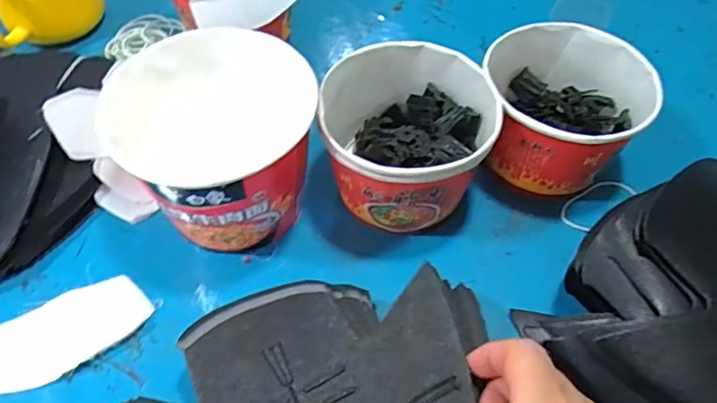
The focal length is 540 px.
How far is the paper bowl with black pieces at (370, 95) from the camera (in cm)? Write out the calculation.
Endpoints: (410, 41), (410, 232)
Physical size ≈ 13.8 cm
Apparent size = 232 − 41 = 191 px
Depth = focal length × physical size / apparent size = 540 × 13.8 / 191 = 39.0 cm
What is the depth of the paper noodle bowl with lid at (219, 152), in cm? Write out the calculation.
Endpoints: (94, 111), (316, 111)
Physical size ≈ 15.3 cm
Apparent size = 316 − 94 = 222 px
Depth = focal length × physical size / apparent size = 540 × 15.3 / 222 = 37.2 cm
